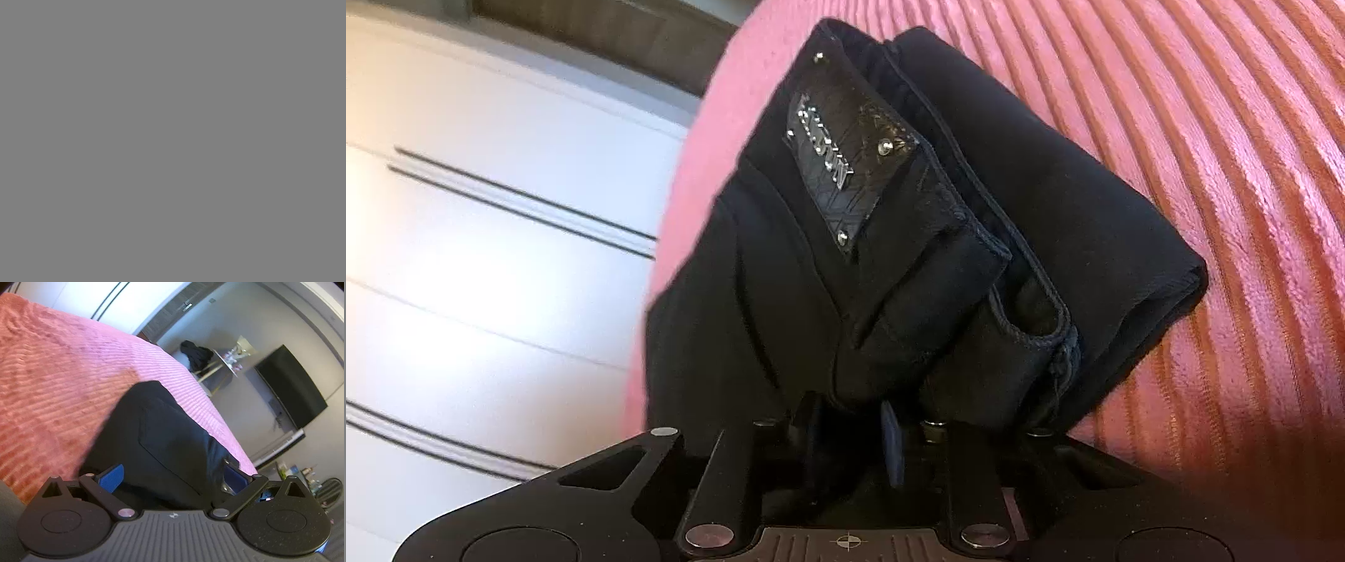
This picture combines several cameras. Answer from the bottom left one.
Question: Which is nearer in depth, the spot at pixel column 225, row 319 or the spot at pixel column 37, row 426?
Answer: the spot at pixel column 37, row 426

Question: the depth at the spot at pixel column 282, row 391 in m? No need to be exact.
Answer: roughly 1.6 m

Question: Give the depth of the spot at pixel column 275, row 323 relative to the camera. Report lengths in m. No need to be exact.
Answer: roughly 1.5 m

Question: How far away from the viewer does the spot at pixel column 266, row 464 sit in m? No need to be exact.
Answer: roughly 1.6 m

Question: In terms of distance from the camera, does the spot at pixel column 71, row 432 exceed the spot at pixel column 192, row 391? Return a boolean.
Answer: false

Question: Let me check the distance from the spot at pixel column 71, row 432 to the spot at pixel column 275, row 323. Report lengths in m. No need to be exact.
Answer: roughly 2.5 m

